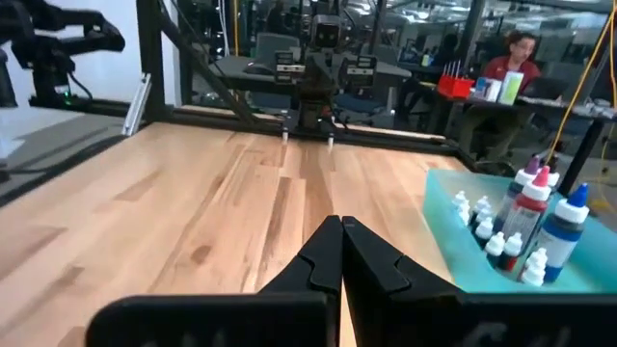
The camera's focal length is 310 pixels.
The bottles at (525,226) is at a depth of 0.391 m.
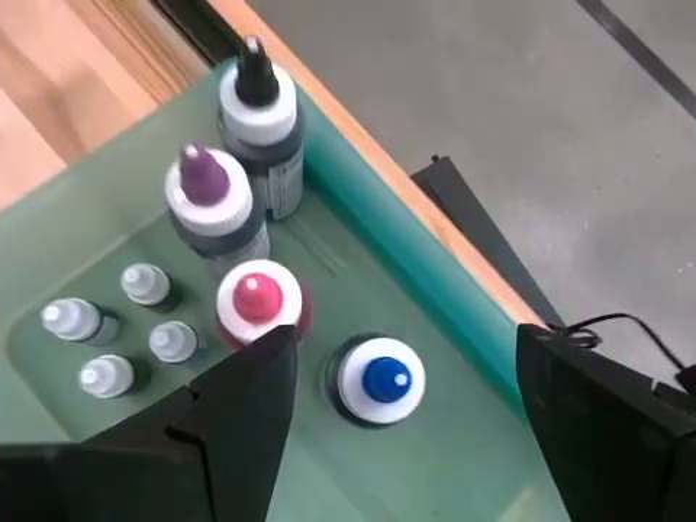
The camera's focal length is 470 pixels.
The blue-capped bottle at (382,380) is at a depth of 0.142 m.
